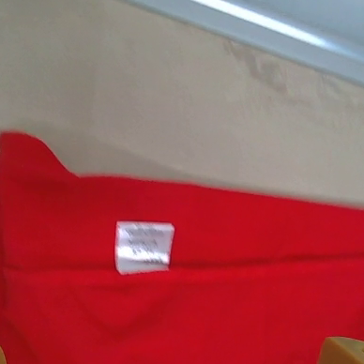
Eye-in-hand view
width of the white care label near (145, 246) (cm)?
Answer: 3.3 cm
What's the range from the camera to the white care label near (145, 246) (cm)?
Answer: 21.4 cm
